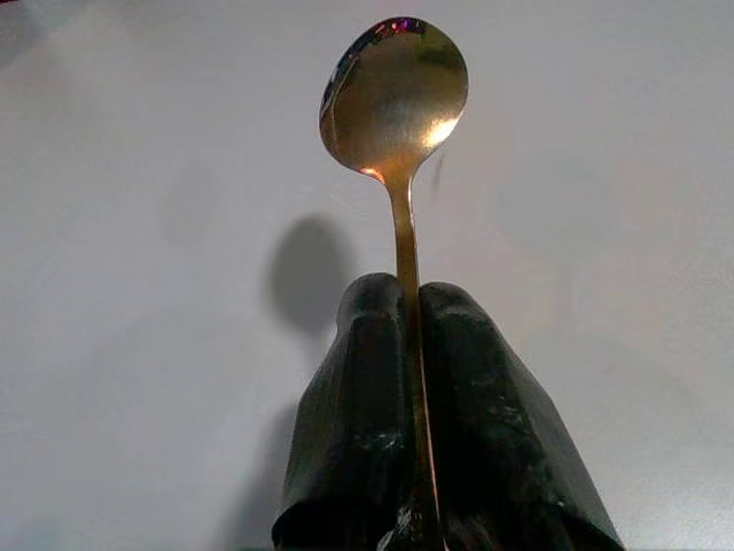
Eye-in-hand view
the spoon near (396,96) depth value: 11.6 centimetres
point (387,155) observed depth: 11.7 centimetres
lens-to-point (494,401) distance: 6.1 centimetres
